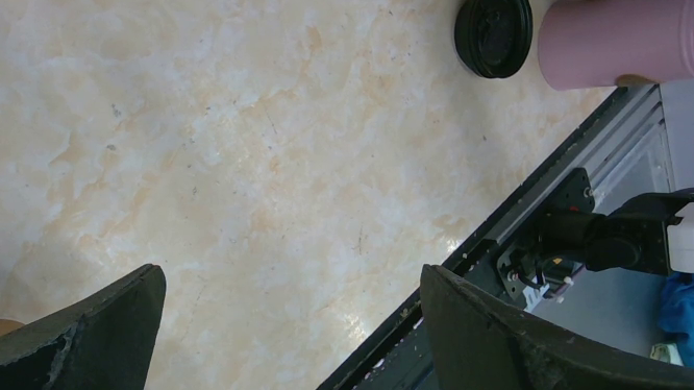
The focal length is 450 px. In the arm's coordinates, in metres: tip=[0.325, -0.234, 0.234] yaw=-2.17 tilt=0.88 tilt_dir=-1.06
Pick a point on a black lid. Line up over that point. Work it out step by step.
Black lid: at (493, 25)
Going straight down, the gripper lands at: (156, 217)
Gap right in the picture ≈ 0.335 m
Gap up in the picture ≈ 0.182 m
Picture right, in the arm's axes = (cos(yaw), sin(yaw)) = (cos(-2.17), sin(-2.17)) = (-0.564, -0.826)
Picture up, in the arm's axes = (-sin(yaw), cos(yaw)) = (0.826, -0.564)
Move = gap right × picture right + gap up × picture up = 0.335 × (-0.564, -0.826) + 0.182 × (0.826, -0.564) = (-0.039, -0.379) m
Goal = tip + move = (0.325, -0.234) + (-0.039, -0.379) = (0.286, -0.613) m
Distance to move = √((-0.039)² + (-0.379)²) = 0.381 m
Lined up already (within 0.02 m)? 0.381 ≥ 0.02, so no
